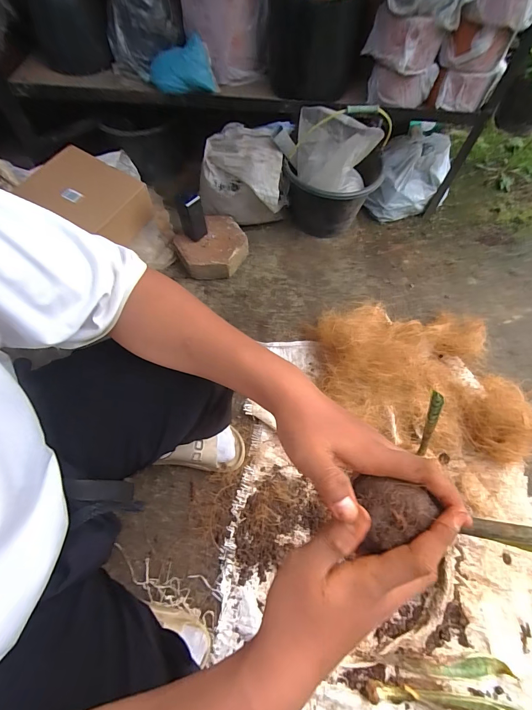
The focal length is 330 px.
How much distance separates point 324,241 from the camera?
1078mm

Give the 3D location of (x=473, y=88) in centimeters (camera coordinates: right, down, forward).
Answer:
(50.0, -64.0, 80.1)

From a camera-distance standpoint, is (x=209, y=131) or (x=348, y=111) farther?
(x=209, y=131)

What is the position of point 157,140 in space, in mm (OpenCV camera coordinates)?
(-324, -636, 989)

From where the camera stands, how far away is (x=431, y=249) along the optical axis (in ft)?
3.58

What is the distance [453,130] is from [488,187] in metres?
0.35

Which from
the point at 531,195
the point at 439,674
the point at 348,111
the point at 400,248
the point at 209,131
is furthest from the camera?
the point at 531,195

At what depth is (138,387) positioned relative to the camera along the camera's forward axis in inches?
18.09

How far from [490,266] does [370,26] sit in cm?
73.6

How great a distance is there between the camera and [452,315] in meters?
0.94

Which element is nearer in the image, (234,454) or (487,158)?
(234,454)

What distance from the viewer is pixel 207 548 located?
27.68 inches

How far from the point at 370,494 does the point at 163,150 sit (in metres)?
1.14

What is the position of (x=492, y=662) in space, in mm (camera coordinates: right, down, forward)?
(424, 574, 623)

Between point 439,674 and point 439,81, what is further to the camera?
point 439,81

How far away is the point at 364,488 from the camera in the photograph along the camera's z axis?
0.25m

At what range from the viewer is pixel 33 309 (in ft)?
0.91

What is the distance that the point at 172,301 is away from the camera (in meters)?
0.34

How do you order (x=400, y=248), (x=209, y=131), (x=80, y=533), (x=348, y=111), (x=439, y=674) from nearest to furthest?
1. (x=80, y=533)
2. (x=439, y=674)
3. (x=348, y=111)
4. (x=209, y=131)
5. (x=400, y=248)

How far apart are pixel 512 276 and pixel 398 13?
76.7cm

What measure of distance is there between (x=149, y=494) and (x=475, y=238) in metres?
1.25

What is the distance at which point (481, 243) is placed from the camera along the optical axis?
111.3cm

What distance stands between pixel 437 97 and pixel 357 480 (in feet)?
3.31
